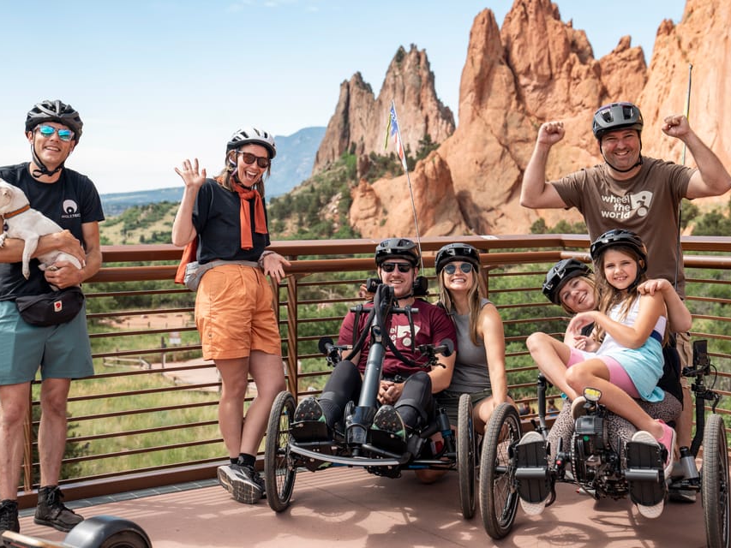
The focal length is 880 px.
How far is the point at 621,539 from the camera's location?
3958mm

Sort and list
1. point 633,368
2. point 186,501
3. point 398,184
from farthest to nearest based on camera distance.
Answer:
1. point 398,184
2. point 186,501
3. point 633,368

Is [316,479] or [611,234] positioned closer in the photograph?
[611,234]

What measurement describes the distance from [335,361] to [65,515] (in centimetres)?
145

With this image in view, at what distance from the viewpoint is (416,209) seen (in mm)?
56146

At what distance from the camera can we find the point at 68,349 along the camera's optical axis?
4.02m

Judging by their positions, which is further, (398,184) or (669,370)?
(398,184)

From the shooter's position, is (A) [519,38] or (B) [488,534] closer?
(B) [488,534]

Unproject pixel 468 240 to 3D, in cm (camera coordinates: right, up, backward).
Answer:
(63, 21, -544)

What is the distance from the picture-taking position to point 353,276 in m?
44.6

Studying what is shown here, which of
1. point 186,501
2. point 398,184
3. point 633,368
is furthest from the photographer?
point 398,184

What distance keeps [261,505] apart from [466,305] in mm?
1478

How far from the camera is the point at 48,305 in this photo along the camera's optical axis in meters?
3.86

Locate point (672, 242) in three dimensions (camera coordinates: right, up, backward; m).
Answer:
(1.49, 0.15, -4.31)

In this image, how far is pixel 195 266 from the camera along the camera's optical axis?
453 cm

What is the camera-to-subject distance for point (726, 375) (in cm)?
487

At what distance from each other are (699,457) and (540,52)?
6484 cm

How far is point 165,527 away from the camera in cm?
416

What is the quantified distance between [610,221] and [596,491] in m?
1.45

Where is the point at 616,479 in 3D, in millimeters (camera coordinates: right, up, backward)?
(998, -816, -3520)

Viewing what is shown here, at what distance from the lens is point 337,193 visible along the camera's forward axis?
256ft

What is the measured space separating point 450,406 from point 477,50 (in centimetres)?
6532

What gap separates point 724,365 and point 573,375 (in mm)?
22587
